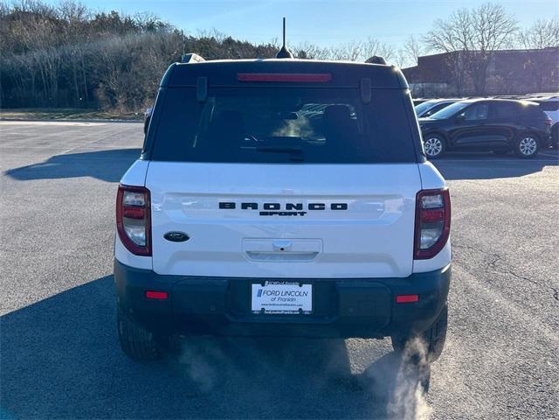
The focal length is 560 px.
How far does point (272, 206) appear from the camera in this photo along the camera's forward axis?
300 centimetres

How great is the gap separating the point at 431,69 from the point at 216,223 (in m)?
53.0

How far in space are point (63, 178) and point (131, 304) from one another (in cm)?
935

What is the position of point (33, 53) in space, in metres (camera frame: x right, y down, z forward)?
(-19.86, -12.59, 45.28)

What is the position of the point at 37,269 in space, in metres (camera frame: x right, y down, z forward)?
(-2.49, 0.62, 5.78)

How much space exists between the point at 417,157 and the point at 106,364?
2.45 metres

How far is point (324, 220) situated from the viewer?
9.94ft

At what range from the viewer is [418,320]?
125 inches

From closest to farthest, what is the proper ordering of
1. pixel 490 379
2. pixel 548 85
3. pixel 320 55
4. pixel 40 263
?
pixel 490 379 < pixel 40 263 < pixel 320 55 < pixel 548 85

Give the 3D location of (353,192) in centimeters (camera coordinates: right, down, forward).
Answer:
(39, -9, 299)

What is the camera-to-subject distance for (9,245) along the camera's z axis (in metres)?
6.71

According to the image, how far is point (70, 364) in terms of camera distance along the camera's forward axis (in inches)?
150

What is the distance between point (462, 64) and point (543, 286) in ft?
151

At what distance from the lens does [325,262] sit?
308cm

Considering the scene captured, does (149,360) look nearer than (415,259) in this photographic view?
No

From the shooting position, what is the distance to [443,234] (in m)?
3.15

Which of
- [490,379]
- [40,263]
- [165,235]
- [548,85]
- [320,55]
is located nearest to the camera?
[165,235]

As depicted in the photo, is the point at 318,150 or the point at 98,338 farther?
the point at 98,338

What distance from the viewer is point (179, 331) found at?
329cm

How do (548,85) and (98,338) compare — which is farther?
(548,85)

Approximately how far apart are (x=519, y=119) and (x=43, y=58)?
1582 inches

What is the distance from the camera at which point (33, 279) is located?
548 centimetres

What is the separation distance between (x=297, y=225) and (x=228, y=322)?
67cm
